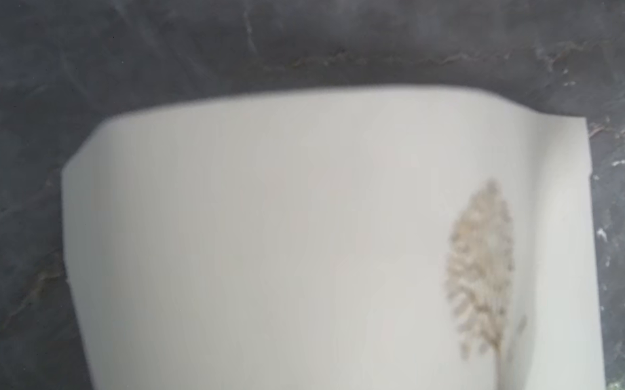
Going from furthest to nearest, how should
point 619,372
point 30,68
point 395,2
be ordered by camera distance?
point 619,372
point 395,2
point 30,68

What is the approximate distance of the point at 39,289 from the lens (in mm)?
92

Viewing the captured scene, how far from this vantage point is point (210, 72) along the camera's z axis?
0.338ft

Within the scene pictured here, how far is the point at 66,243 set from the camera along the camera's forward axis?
3.65 inches

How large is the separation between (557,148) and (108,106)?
130 mm

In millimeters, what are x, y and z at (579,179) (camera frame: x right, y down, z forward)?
(88, -5, 148)

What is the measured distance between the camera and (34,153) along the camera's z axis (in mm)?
91

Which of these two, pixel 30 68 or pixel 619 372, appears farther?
pixel 619 372

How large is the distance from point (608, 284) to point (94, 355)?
158 mm

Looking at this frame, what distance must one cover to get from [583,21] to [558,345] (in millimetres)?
100

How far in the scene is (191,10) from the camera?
101mm

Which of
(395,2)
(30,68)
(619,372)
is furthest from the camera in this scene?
(619,372)

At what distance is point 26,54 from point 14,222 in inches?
1.20

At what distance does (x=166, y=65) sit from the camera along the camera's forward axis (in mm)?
100

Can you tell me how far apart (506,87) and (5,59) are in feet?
0.415

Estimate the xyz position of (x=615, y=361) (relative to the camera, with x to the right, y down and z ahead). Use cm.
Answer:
(10.6, 5.4, 15.7)

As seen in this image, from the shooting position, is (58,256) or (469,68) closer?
(58,256)

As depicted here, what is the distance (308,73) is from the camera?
0.112 meters

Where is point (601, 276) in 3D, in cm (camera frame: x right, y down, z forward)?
(9.8, 2.6, 15.3)

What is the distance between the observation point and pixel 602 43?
0.152 m

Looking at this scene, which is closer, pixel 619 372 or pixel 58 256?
pixel 58 256

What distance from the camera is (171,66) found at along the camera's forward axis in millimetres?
100

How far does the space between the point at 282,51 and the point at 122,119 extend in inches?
1.54
